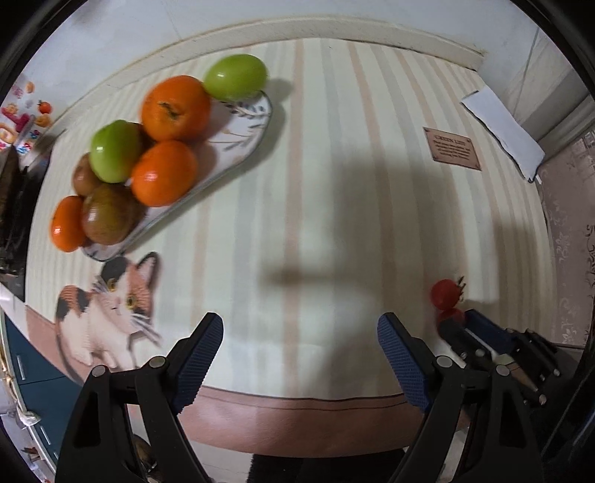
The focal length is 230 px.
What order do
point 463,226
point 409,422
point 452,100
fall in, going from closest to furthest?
point 409,422, point 463,226, point 452,100

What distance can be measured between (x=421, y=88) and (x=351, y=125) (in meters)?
0.145

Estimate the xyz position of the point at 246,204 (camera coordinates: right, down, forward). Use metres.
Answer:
(-0.048, -0.044, 0.200)

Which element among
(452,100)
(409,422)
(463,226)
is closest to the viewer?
(409,422)

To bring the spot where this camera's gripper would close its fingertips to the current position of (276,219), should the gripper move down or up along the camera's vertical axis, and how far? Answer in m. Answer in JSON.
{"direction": "up", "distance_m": 0.063}

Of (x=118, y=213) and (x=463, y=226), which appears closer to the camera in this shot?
(x=118, y=213)

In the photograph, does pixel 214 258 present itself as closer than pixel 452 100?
Yes

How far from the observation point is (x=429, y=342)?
0.168 metres

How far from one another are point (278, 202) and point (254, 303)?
90 millimetres

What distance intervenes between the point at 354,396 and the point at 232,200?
20.7cm

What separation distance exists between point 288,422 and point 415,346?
152 millimetres

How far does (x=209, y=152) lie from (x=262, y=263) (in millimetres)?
129

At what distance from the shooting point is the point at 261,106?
19.4cm

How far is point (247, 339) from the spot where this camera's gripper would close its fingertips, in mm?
76

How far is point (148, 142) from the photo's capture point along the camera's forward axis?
165mm

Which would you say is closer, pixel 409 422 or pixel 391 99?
pixel 409 422

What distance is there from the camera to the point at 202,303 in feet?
0.614

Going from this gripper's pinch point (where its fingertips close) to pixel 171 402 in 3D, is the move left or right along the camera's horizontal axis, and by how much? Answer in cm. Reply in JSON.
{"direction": "left", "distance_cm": 4.1}

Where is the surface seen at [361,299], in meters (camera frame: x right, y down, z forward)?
(0.051, 0.038, 0.180)

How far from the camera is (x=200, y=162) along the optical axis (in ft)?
0.669

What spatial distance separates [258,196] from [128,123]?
0.153 metres

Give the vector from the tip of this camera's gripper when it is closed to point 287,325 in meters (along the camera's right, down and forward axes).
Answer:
(-0.010, 0.025, 0.049)

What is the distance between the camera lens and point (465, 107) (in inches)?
8.24

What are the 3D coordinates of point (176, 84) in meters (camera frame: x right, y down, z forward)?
(-0.111, -0.153, 0.143)

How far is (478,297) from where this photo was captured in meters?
0.171

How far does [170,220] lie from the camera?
203 millimetres

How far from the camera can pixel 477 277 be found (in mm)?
174
